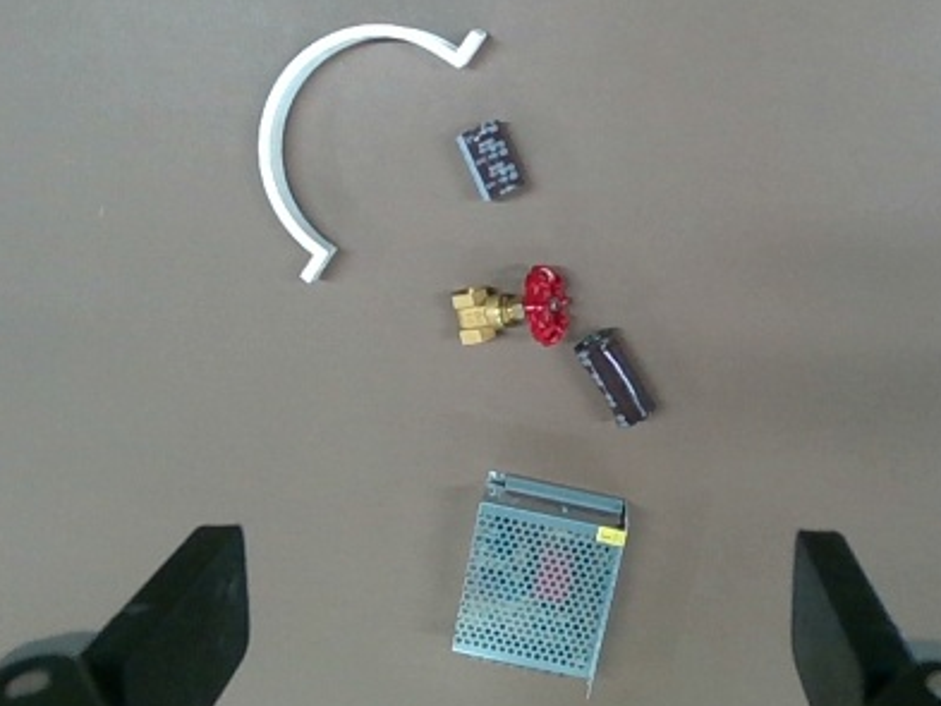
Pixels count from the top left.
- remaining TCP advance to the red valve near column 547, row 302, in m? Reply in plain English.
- Depth-wise, along the approach, the red valve near column 547, row 302 lies in front of the fingers by 0.421 m.
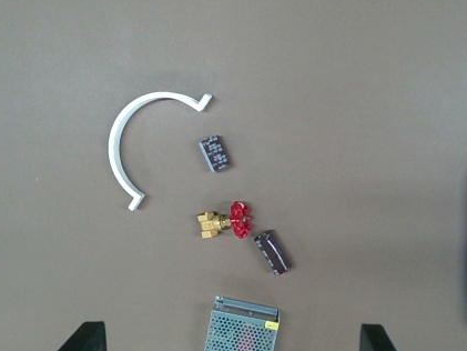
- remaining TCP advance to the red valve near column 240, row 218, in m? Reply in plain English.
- Depth-wise, along the approach, the red valve near column 240, row 218 lies in front of the fingers by 0.427 m.
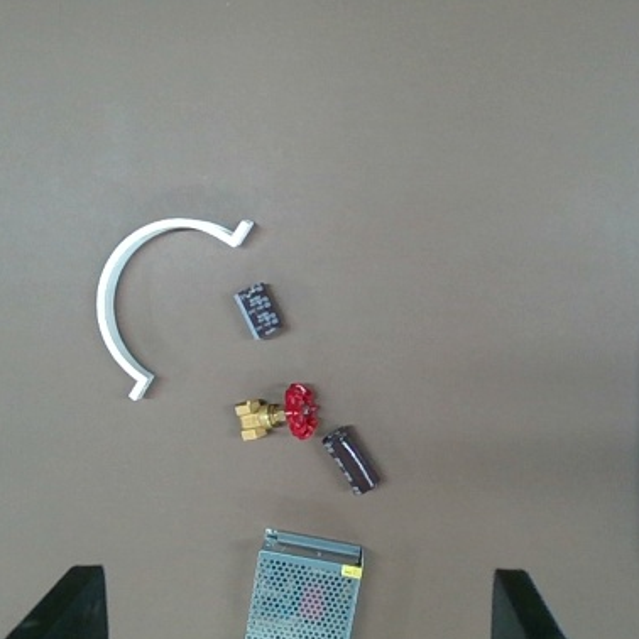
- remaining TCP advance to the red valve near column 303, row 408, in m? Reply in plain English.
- Depth-wise, along the approach, the red valve near column 303, row 408 lies in front of the fingers by 0.429 m.
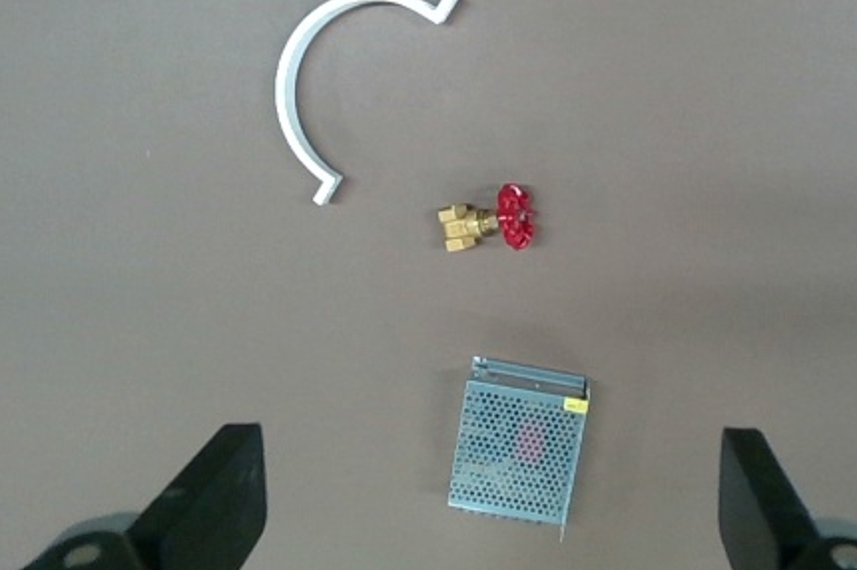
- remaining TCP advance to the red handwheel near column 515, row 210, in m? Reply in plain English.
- Depth-wise, along the approach, the red handwheel near column 515, row 210 lies in front of the fingers by 0.430 m.
